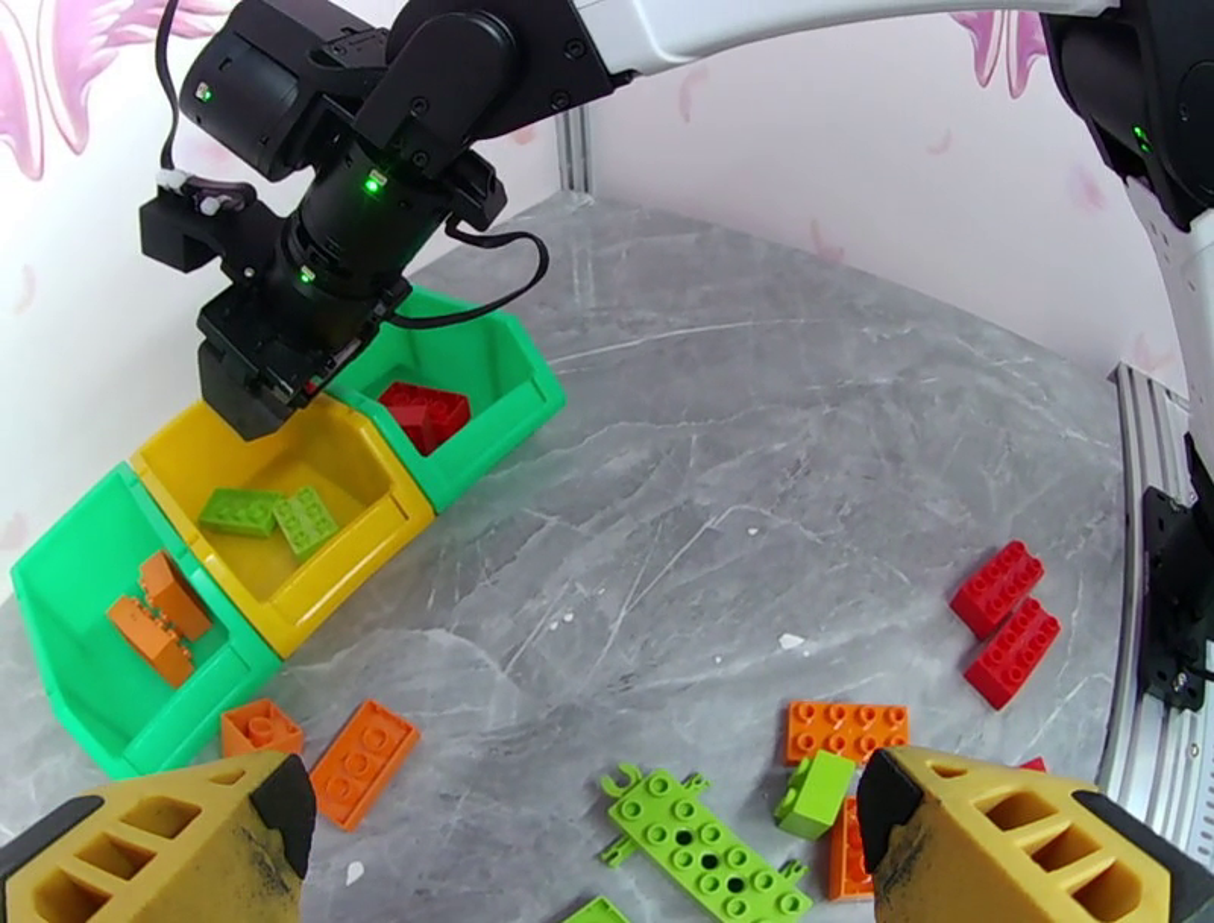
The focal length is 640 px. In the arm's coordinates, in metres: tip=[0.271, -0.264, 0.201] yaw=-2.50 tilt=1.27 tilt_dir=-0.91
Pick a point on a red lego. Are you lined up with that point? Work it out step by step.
Red lego: pixel (993, 594)
Going straight down, the gripper lands at: (615, 907)
Offset right in the image ≈ 0.222 m
Offset up in the image ≈ 0.137 m
Image right, in the arm's axes = (cos(yaw), sin(yaw)) = (cos(-2.50), sin(-2.50)) = (-0.801, -0.598)
Image up, in the arm's axes = (-sin(yaw), cos(yaw)) = (0.598, -0.801)
Move = offset right · image right + offset up · image up = 0.222 · (-0.801, -0.598) + 0.137 · (0.598, -0.801) = (-0.096, -0.242) m
New position = tip + move = (0.271, -0.264) + (-0.096, -0.242) = (0.175, -0.506) m
Length of the move = √((-0.096)² + (-0.242)²) = 0.260 m
Lined up (within 0.02 m)? 0.260 ≥ 0.02, so no
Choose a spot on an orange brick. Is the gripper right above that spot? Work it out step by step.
Orange brick: pixel (377, 738)
Going straight down, the gripper lands at: (615, 907)
Offset right in the image ≈ -0.115 m
Offset up in the image ≈ 0.081 m
Image right, in the arm's axes = (cos(yaw), sin(yaw)) = (cos(-2.50), sin(-2.50)) = (-0.801, -0.598)
Image up, in the arm's axes = (-sin(yaw), cos(yaw)) = (0.598, -0.801)
Move = offset right · image right + offset up · image up = -0.115 · (-0.801, -0.598) + 0.081 · (0.598, -0.801) = (0.141, 0.004) m
New position = tip + move = (0.271, -0.264) + (0.141, 0.004) = (0.412, -0.260) m
Length of the move = √(0.141² + 0.004²) = 0.141 m
Lined up (within 0.02 m)? 0.141 ≥ 0.02, so no
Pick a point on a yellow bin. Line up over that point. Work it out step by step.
Yellow bin: pixel (331, 450)
Going straight down, the gripper lands at: (615, 907)
Offset right in the image ≈ -0.167 m
Offset up in the image ≈ 0.247 m
Image right, in the arm's axes = (cos(yaw), sin(yaw)) = (cos(-2.50), sin(-2.50)) = (-0.801, -0.598)
Image up, in the arm's axes = (-sin(yaw), cos(yaw)) = (0.598, -0.801)
Move = offset right · image right + offset up · image up = -0.167 · (-0.801, -0.598) + 0.247 · (0.598, -0.801) = (0.281, -0.098) m
New position = tip + move = (0.271, -0.264) + (0.281, -0.098) = (0.552, -0.362) m
Length of the move = √(0.281² + (-0.098)²) = 0.298 m
Lined up before moving (within 0.02 m)? 0.298 ≥ 0.02, so no
